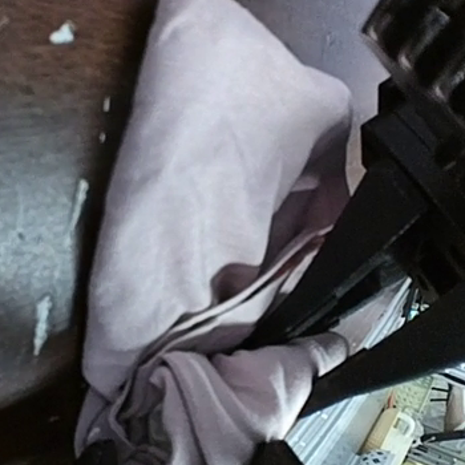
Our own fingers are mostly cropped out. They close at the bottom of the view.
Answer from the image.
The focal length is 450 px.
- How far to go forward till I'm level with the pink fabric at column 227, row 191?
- around 29 millimetres
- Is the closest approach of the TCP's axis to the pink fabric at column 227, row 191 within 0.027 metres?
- no
